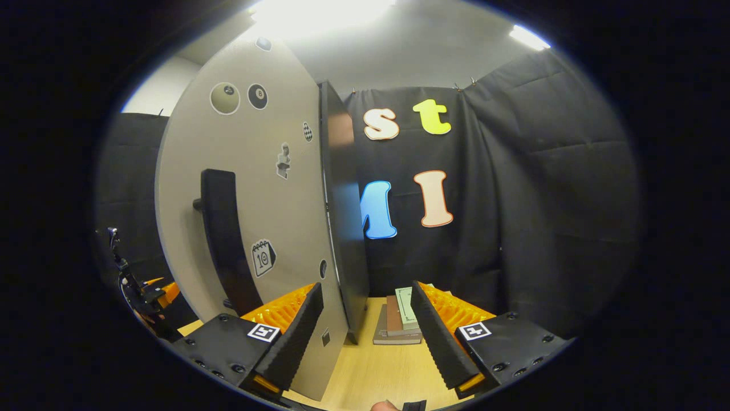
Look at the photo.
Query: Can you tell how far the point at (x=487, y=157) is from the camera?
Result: 74.3 cm
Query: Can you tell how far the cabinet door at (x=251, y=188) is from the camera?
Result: 17.1 cm
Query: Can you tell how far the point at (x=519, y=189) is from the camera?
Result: 57.7 cm
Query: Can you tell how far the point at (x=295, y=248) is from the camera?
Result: 25.4 cm
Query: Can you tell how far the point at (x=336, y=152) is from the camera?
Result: 43.9 cm
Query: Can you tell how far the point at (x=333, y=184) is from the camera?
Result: 39.5 cm
